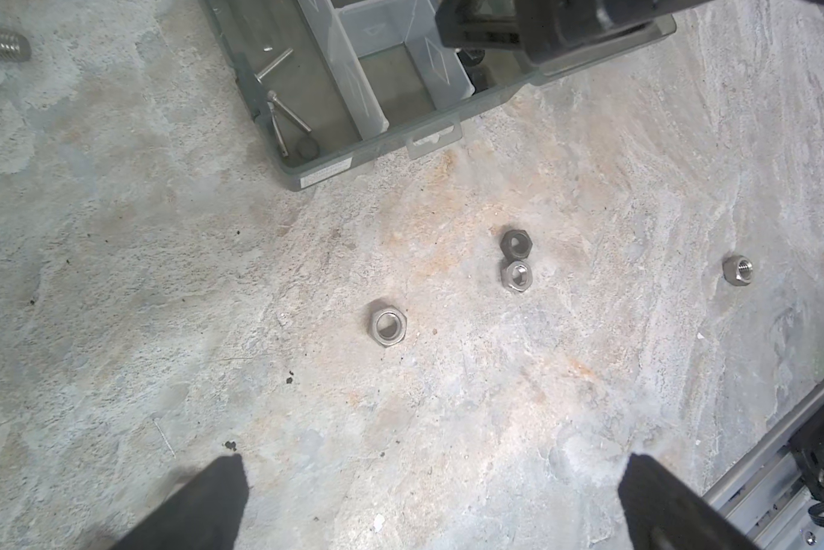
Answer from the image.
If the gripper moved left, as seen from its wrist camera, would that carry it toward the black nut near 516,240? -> no
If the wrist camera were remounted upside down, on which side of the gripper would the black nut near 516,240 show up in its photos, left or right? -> left
